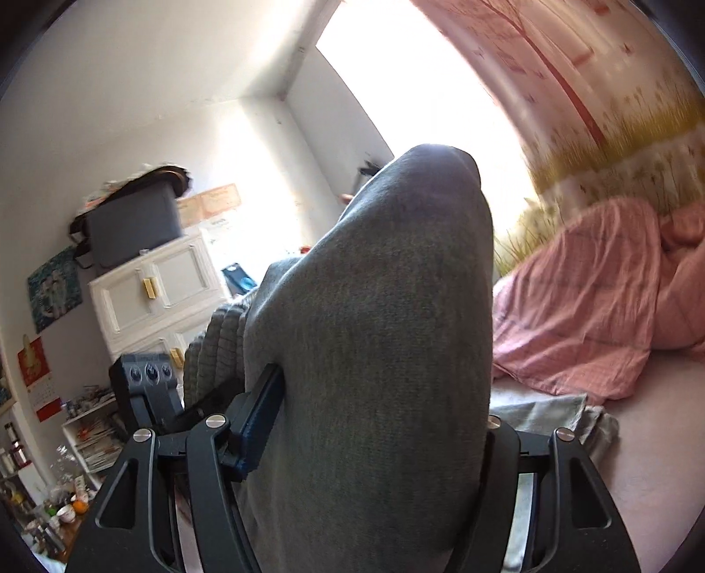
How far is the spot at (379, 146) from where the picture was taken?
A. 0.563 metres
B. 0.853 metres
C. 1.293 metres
C.
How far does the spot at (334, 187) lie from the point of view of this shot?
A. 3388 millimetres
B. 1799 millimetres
B.
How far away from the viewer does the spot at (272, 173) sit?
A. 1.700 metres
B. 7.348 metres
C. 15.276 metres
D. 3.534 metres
A.
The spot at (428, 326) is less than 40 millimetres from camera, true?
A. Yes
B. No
B.
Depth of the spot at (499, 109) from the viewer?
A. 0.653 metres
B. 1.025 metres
A.
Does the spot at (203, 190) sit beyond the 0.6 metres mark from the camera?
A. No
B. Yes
B.
